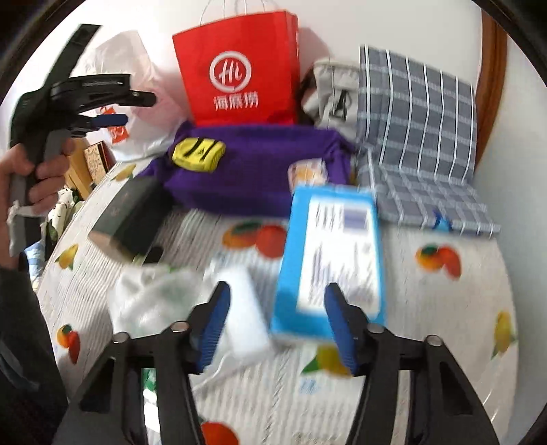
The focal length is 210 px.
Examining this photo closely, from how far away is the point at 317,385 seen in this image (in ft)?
0.503

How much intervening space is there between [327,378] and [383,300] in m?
0.090

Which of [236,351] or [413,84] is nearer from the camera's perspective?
[236,351]

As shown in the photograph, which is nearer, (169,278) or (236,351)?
(236,351)

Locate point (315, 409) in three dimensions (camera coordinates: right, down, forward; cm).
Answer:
(3.4, 15.9, 13.8)

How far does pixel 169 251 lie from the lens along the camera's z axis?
0.846 ft

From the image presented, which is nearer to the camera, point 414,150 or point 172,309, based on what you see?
point 172,309

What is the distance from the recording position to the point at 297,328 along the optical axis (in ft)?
0.460

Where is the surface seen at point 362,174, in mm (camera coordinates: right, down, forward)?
(125, -86, 284)

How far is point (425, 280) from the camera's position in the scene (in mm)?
205

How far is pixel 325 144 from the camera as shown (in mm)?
339

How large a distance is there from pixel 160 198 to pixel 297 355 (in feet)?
0.883

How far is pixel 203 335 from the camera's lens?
0.072 meters

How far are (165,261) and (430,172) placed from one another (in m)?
0.458

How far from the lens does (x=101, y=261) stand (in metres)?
0.252

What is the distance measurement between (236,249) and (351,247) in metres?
0.139

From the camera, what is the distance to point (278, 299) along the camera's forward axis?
15.5cm

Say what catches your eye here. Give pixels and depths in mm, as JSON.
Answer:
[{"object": "fruit-print cloth", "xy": [444, 308], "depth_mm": 179}]
